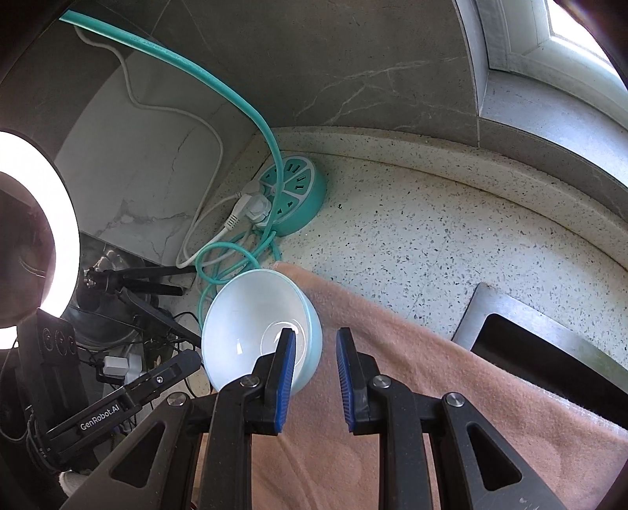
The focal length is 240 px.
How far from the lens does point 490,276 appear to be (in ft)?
0.587

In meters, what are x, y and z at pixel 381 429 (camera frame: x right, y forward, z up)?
(0.021, 0.064, -0.050)

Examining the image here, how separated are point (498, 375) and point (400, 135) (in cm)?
24.0

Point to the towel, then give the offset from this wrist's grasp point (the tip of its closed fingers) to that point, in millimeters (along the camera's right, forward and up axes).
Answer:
[432, 373], offset (85, 24, -37)

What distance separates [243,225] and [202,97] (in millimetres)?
228

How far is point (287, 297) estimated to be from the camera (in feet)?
0.604

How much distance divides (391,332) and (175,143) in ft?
1.241

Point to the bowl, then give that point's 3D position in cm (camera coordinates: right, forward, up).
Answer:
[251, 314], at (-5.6, 20.9, -3.7)

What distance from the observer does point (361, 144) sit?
10.26 inches

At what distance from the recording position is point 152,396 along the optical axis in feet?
0.414

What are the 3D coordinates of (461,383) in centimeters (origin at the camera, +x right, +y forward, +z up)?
(10.6, 13.9, -8.0)

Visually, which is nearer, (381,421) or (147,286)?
(381,421)

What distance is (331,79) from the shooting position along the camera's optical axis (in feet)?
0.619

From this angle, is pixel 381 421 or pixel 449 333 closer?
pixel 381 421

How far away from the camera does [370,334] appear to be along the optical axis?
0.610 ft

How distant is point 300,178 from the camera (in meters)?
0.297

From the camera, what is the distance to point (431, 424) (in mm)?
63

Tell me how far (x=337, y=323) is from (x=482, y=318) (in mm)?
130

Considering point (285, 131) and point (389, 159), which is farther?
point (285, 131)
